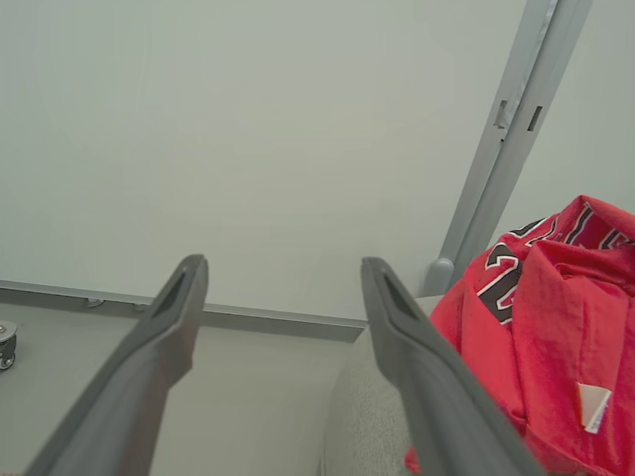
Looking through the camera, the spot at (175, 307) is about 8.6cm away.
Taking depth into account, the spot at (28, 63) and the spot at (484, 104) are 65.1cm apart.
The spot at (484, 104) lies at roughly 57.0cm from the camera.
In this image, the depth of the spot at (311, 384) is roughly 69.7cm.
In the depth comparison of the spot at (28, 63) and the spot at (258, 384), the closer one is the spot at (28, 63).
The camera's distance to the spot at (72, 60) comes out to 49.8cm.
